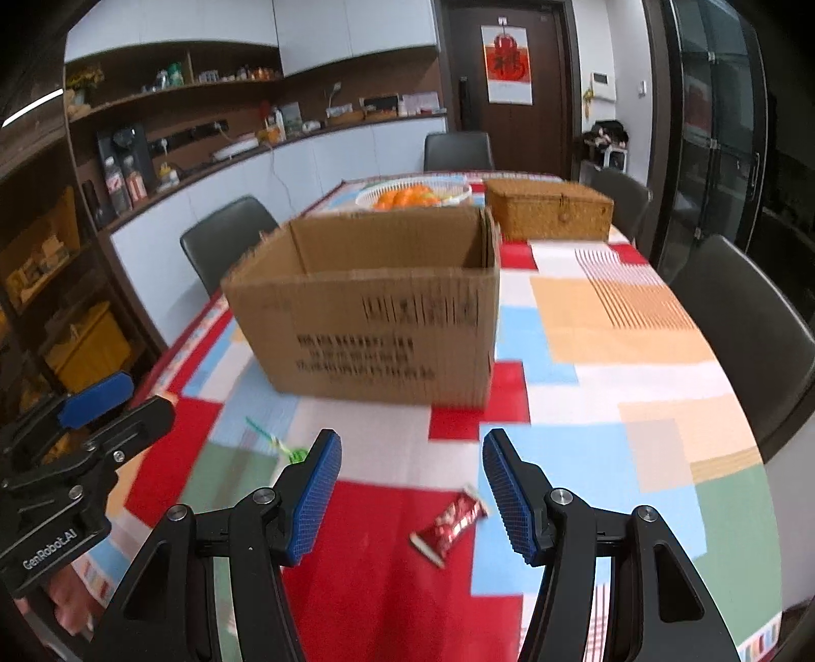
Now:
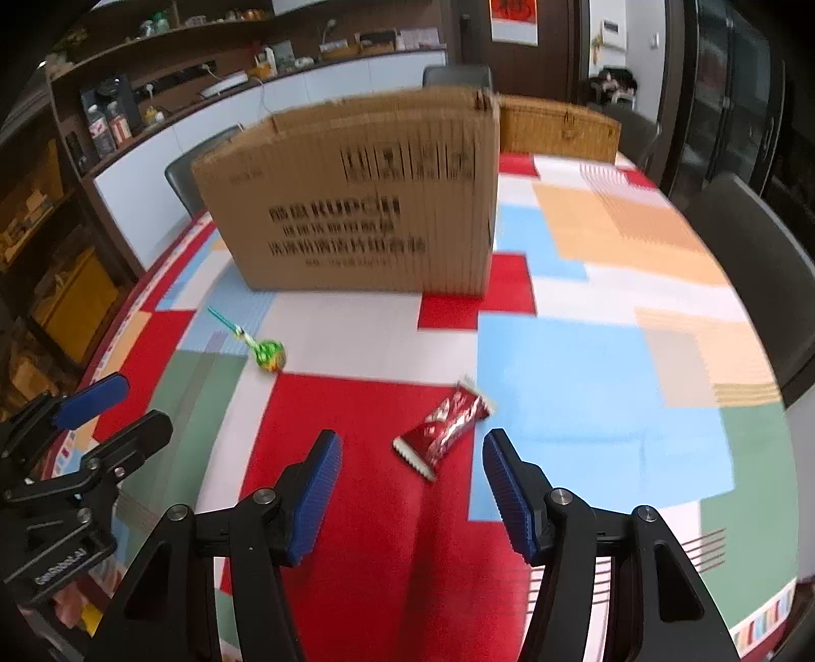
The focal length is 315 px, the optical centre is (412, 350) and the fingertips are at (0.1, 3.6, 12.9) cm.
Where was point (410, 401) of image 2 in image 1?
[423, 504]
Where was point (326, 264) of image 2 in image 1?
[348, 381]
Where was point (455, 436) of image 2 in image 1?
[460, 534]
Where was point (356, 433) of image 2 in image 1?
[378, 529]
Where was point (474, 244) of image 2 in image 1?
[476, 373]
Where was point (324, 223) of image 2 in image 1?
[346, 351]
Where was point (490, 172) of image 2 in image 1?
[490, 316]
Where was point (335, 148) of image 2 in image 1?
[358, 296]
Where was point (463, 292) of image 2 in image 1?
[467, 405]
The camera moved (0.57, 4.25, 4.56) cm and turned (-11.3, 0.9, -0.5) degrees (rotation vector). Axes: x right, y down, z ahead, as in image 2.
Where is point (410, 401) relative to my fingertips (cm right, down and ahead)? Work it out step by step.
Match in image 1: (423, 504)
Lens distortion: too large to triangulate
Depth by eye ≈ 20.7 cm
Right of the camera = (x - centre x) · depth / focal length = (410 - 412) · 20.7 / 315 = -0.1 cm
Down from the camera = (y - centre y) · depth / focal length = (401 - 350) · 20.7 / 315 = 3.4 cm
Offset = (right, down, depth) - fingertips = (-0.1, 3.4, 20.7) - (0.1, 3.6, 12.9) = (-0.2, -0.2, 7.8) cm
Between the fingers? no
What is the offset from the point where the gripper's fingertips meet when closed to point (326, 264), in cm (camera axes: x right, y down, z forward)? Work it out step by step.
Match in image 1: (348, 381)
Lens distortion: too large to triangulate
Depth by eye ≈ 24.6 cm
Right of the camera ≈ -7.0 cm
Down from the camera ≈ -7.1 cm
Offset = (right, down, depth) - fingertips = (-7.0, -7.1, 24.6) - (0.1, 3.6, 12.9) = (-7.1, -10.7, 11.7) cm
Between the fingers? no
